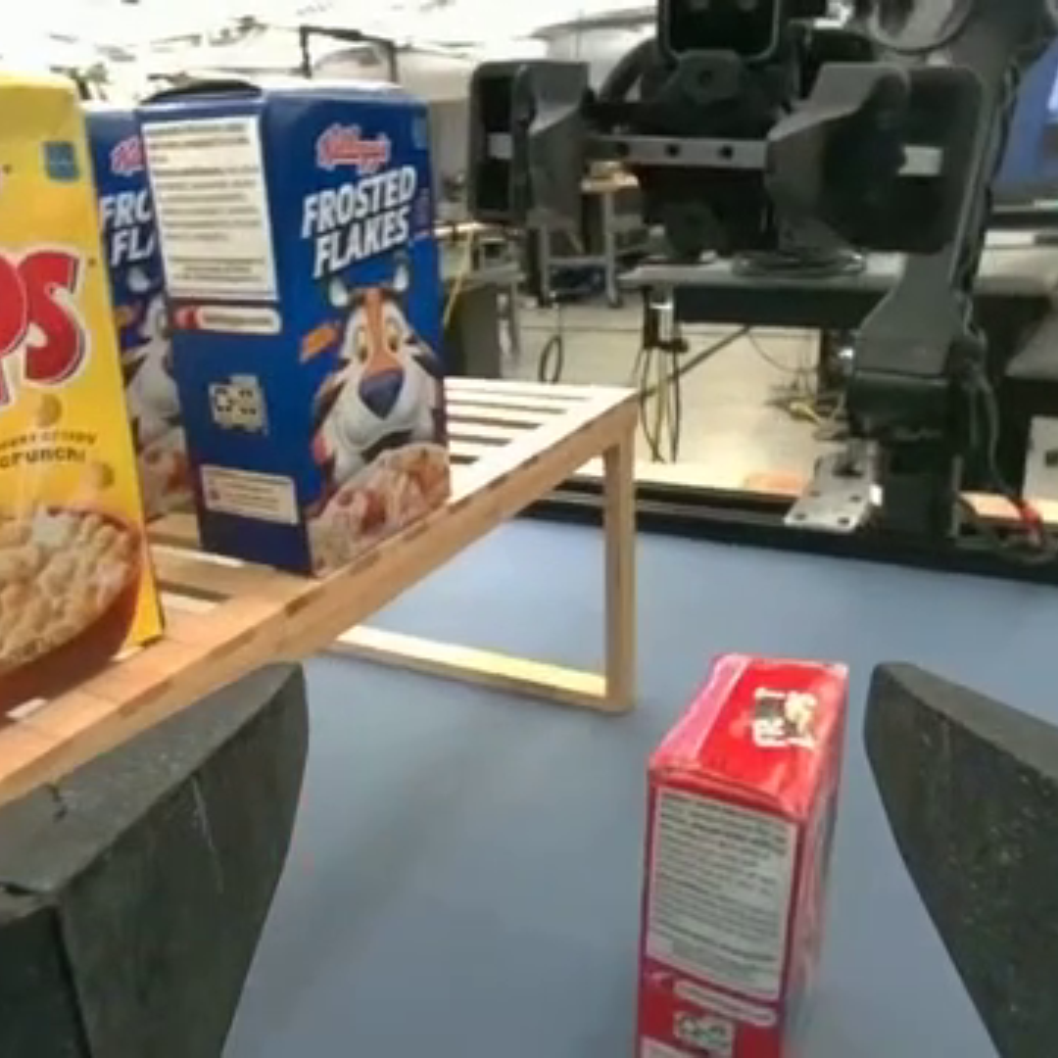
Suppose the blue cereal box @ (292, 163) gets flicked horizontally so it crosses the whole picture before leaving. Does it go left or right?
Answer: right
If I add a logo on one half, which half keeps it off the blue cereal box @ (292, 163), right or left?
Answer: right
